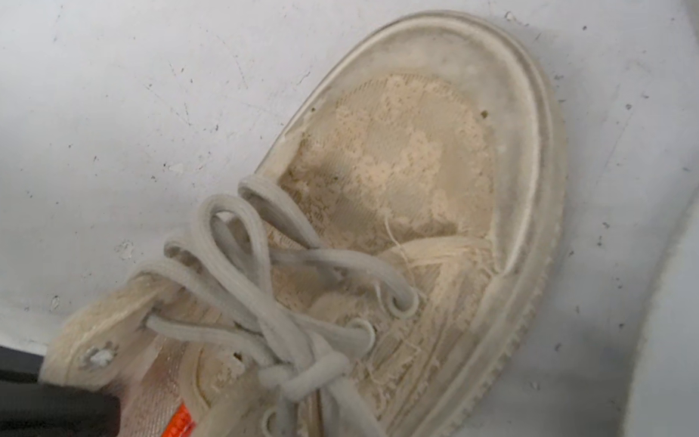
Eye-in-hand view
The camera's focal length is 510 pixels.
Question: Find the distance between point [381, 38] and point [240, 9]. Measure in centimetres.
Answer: About 11.7 cm, straight-line.

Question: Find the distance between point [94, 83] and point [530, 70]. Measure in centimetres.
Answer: About 24.2 cm, straight-line.

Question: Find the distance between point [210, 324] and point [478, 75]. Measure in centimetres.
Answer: About 11.1 cm, straight-line.

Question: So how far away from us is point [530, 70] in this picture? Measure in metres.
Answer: 0.171 m.

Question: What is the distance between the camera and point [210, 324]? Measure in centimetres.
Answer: It's about 13.0 cm away.

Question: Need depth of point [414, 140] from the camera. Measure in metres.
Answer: Roughly 0.176 m.

